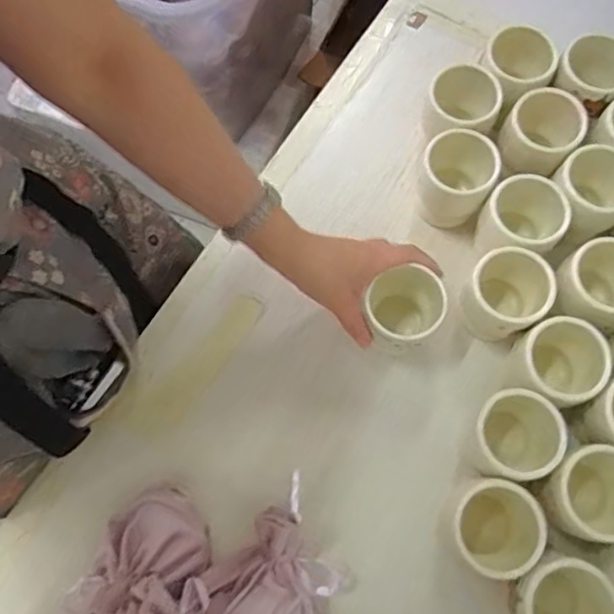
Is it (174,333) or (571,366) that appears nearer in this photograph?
(571,366)

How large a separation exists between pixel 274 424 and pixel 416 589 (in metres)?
0.199

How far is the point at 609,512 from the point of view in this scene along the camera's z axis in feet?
1.691

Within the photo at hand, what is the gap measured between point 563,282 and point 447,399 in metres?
0.153

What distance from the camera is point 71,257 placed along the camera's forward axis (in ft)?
1.503

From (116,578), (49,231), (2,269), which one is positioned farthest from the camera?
(116,578)

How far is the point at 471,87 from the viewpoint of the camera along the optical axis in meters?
0.609

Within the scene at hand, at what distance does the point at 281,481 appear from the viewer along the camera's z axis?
561 millimetres

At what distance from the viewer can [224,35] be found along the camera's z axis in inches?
36.30

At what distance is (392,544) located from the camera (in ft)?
1.748

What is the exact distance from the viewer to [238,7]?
0.906m

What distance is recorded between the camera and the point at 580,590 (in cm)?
48.7

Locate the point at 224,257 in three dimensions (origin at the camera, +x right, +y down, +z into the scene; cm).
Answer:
(-8.9, -5.3, 62.8)

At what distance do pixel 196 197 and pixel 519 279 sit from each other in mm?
325

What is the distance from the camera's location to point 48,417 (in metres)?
0.435

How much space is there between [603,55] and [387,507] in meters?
0.512

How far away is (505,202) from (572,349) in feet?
0.531

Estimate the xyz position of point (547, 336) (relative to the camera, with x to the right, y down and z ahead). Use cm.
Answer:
(23.5, 2.9, 56.5)

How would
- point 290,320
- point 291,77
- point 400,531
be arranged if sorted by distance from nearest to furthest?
point 400,531 → point 290,320 → point 291,77

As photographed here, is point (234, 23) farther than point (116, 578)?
Yes

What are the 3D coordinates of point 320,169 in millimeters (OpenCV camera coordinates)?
(15, -158, 669)

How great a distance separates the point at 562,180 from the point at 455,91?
150mm
